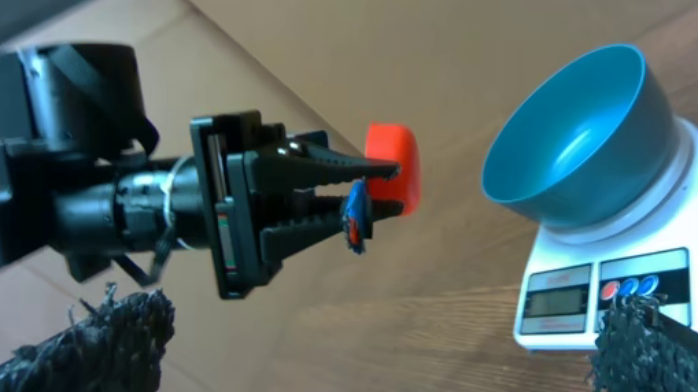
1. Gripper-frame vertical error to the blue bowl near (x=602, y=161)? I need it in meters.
down: 0.058 m
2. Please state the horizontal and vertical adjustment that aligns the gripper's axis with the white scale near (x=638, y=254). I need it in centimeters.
right: 17.8 cm and down: 12.7 cm
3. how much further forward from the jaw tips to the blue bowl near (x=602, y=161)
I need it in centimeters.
20.0 cm
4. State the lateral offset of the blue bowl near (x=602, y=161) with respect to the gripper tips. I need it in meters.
right: 0.142 m
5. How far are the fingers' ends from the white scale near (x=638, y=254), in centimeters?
29.0 cm
